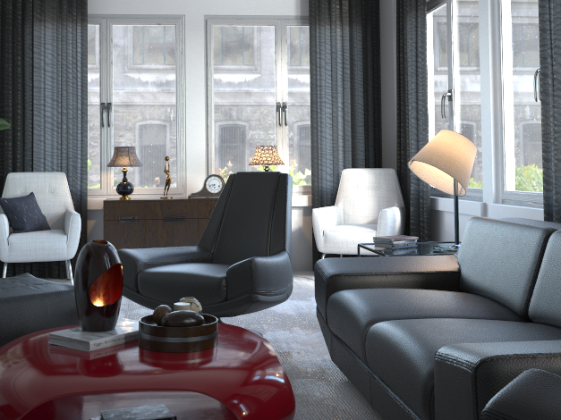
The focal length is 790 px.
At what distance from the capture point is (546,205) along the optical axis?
394 cm

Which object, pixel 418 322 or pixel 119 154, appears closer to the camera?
pixel 418 322

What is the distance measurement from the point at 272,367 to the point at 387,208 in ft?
11.7

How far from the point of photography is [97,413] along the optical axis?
274 cm

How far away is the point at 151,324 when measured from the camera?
248cm

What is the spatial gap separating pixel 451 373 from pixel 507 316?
0.99 m

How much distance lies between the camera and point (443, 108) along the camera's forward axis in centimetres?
581

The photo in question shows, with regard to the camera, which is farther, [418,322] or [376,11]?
[376,11]

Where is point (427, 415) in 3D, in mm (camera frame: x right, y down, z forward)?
(367, 514, 2068)

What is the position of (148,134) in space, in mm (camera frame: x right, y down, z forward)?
(-1061, -608, 6328)

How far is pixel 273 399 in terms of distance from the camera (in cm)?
223

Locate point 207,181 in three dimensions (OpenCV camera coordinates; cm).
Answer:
(-56, -21, 599)

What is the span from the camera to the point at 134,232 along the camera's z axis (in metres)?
5.84

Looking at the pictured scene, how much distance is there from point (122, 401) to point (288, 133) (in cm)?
392

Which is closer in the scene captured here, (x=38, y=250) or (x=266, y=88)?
(x=38, y=250)

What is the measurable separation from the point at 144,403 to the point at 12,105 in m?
3.86

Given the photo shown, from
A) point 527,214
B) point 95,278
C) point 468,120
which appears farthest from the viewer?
point 468,120

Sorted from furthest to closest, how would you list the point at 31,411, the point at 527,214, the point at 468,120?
the point at 468,120, the point at 527,214, the point at 31,411

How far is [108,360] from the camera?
2271 mm

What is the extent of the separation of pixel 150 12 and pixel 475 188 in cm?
291

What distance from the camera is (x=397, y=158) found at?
6302mm

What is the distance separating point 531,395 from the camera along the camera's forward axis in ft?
4.96

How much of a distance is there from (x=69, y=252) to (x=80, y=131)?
109 cm
